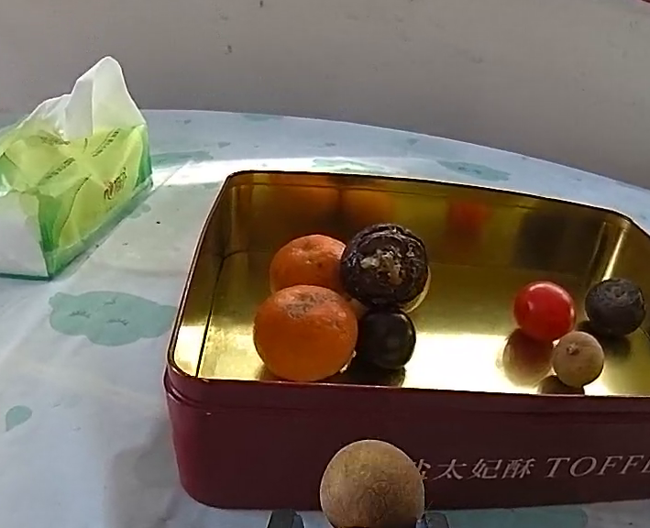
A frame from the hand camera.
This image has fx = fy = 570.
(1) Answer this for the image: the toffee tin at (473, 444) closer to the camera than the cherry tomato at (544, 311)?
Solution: yes
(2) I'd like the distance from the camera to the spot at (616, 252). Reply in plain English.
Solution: Estimated at 31.5 centimeters.
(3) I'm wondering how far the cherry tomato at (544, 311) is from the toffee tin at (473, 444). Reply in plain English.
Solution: About 11.9 centimeters.
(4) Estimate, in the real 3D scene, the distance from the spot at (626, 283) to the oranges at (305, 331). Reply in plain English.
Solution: Best guess: 18.7 centimeters.
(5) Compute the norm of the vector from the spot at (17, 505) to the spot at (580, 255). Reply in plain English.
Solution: Best guess: 32.4 centimeters.
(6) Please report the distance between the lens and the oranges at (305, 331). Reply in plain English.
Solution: It's about 21.1 centimeters away.
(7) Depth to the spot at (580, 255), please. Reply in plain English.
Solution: The depth is 32.6 centimeters.
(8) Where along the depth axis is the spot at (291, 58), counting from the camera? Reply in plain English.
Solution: Approximately 70.2 centimeters.
